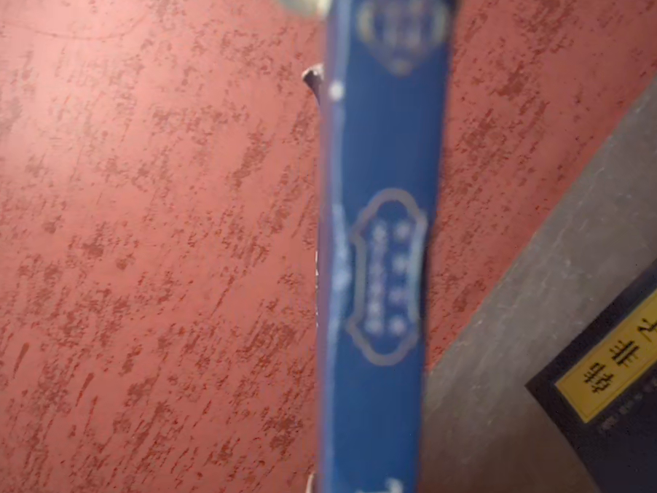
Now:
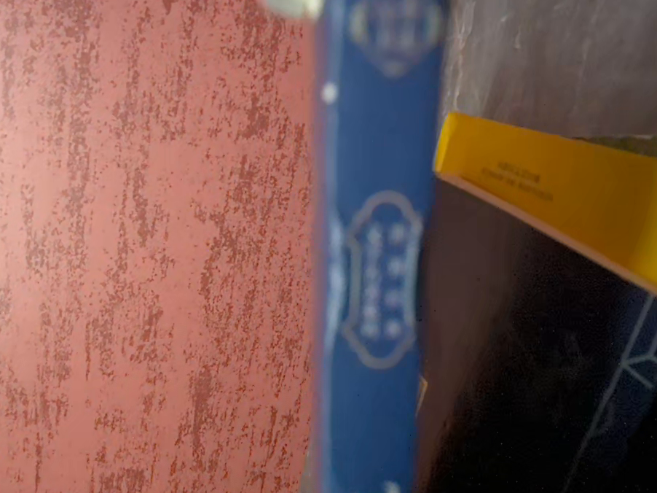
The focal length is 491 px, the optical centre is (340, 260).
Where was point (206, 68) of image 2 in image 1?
[496, 26]
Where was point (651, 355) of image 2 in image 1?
out of view
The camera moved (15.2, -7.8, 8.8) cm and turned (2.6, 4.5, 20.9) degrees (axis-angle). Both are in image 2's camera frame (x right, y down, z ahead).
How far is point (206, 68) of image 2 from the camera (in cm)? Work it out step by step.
Same point in image 1: (496, 26)
Lens distortion: small, but non-square pixels can throw off triangulation
Depth: about 42.9 cm
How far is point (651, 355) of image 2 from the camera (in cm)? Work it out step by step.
Same point in image 1: out of view, so can't triangulate
Depth: about 11.0 cm
